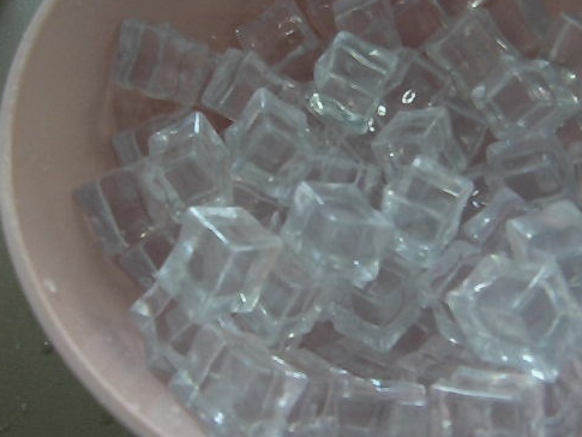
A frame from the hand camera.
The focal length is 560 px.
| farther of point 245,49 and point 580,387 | Point 245,49 |
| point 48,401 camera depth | 20.8 centimeters |
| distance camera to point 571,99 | 17.8 centimeters |
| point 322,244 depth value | 15.5 centimeters |
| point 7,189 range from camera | 13.0 centimeters |
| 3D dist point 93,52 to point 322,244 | 9.1 centimeters |
